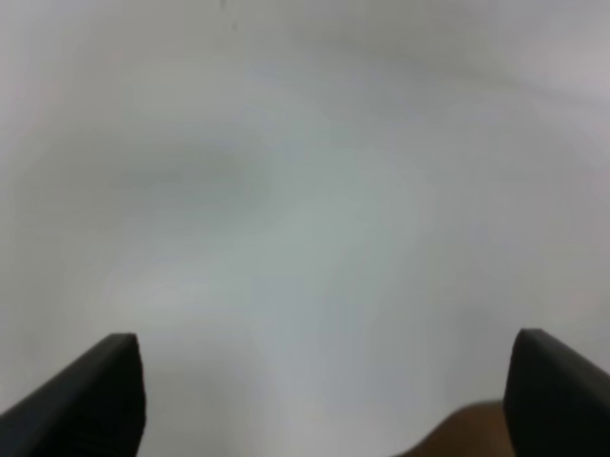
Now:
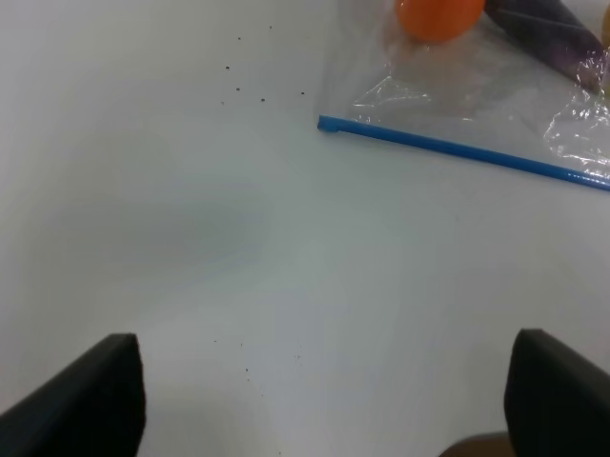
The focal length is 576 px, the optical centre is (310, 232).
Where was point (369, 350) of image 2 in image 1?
[371, 299]
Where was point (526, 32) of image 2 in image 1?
out of view
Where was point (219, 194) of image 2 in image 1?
[214, 132]
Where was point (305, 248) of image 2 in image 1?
[305, 192]
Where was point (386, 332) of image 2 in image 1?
[389, 280]
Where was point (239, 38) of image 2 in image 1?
out of view
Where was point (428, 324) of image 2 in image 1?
[432, 271]
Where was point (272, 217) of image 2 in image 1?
[270, 157]
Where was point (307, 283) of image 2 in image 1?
[307, 228]
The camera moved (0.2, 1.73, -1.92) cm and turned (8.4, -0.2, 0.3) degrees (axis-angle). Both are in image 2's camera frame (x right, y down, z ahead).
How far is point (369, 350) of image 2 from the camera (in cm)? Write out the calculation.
Same point in image 1: (371, 299)
Lens distortion: small
Without the rotation = (371, 299) rotated by (-8.4, 0.2, -0.3) degrees = (375, 386)
Shift in y = 386 - 350 = 36 px
Pixels from centre = 386 - 232 = 154 px
Depth = (focal length * move down - pixels from centre * move ahead) / shift = (576 * 1.73 - 154 * (-1.92)) / 36 = (996.48 - (-295.68)) / 36 = 1292.16 / 36 = 35.9 cm
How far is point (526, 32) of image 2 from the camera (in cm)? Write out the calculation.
Same point in image 1: out of view, so can't triangulate
Estimated depth: about 50.2 cm
